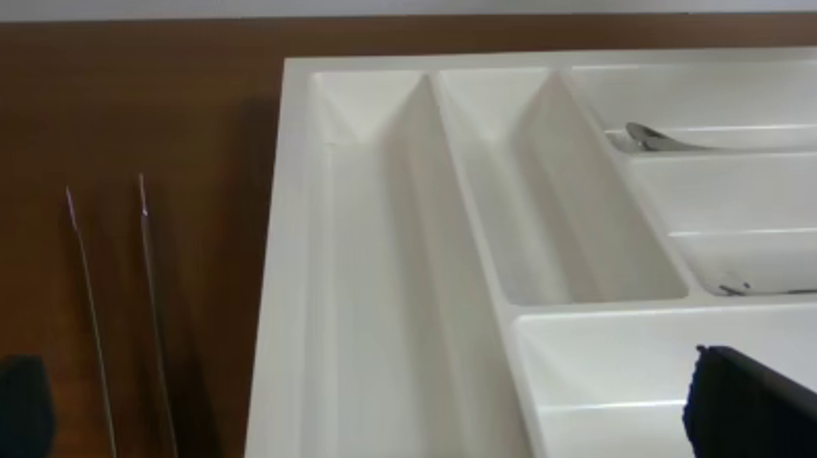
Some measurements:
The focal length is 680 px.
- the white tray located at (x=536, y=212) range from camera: 38 cm.
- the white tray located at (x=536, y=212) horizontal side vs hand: Right.
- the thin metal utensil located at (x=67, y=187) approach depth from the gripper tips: 28 cm.
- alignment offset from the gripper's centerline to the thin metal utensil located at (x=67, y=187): Left 18 cm and down 12 cm.
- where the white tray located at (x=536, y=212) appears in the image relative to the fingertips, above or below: Above.
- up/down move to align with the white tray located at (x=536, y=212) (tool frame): Down 12 cm.
